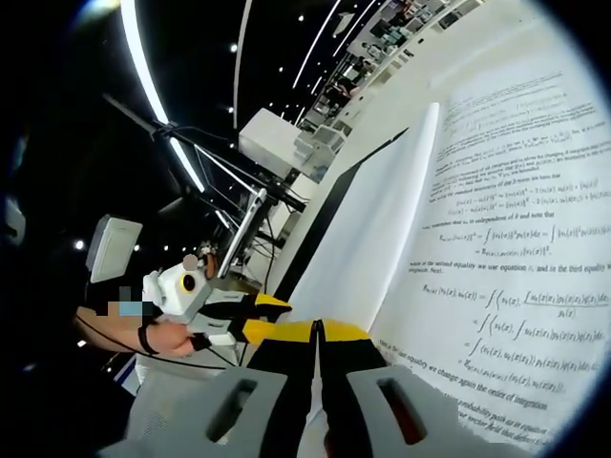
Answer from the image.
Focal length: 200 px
Input: Can you tell how far the spot at x=159, y=301 is from the camera (metres)? Return JSON.
Output: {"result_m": 0.193}
Input: Which of these two is further from the camera: the spot at x=398, y=97, the spot at x=466, y=177? Return JSON.
Output: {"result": "spot at x=398, y=97"}
Input: Determine the additional camera distance of the spot at x=361, y=199 over the spot at x=393, y=353. Answer in metres. Return JSON.
Output: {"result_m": 0.157}
Input: Which one is closer up, the spot at x=427, y=289 or the spot at x=319, y=173? Return JSON.
Output: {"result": "spot at x=427, y=289"}
Input: The spot at x=361, y=199 is how far from the spot at x=466, y=177 (metres)? Return JSON.
Output: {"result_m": 0.150}
Input: what's the real distance the spot at x=393, y=353 to the spot at x=427, y=289
Answer in metres. Return JSON.
Output: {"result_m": 0.033}
